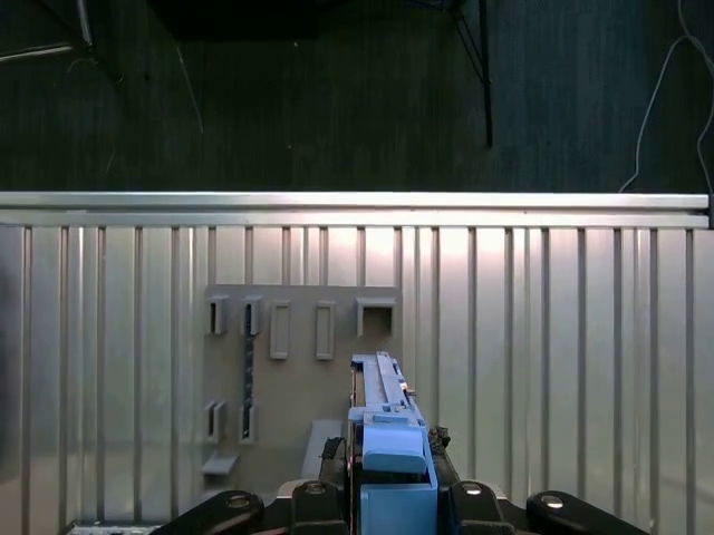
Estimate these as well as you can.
### Who's closer to the camera, the point at (28, 65) or the disk at pixel (384, 429)? Tell me briefly.
The disk at pixel (384, 429).

### Who's closer to the camera, the point at (428, 328) or the point at (170, 32)? Tell me briefly.
The point at (428, 328).

### Please report the distance between the lens and the point at (688, 410). Answer in cm. Roughly is fine. Tell me briefly.
47 centimetres, roughly.

### For this image, determine the depth of the point at (59, 482). Answer in cm. Roughly is fine. Tell me briefly.
Maybe 46 centimetres.

### Find the depth of the point at (15, 211). Answer in cm. Roughly is fine. Tell me briefly.
Maybe 47 centimetres.

### How far into the scene is the point at (606, 232), counting from the camera (cm)? Roughly is fine. Tell me briefly.
It's roughly 47 centimetres from the lens.

### how far is the point at (15, 211) from the disk at pixel (384, 429) in real life
Answer in cm. Roughly is fine. Tell me briefly.
It comes to 52 centimetres.

### Estimate the real-world distance between the point at (428, 328) and the point at (170, 32). Answer in cm. Roughly is fine. Tell me briefly.
126 centimetres

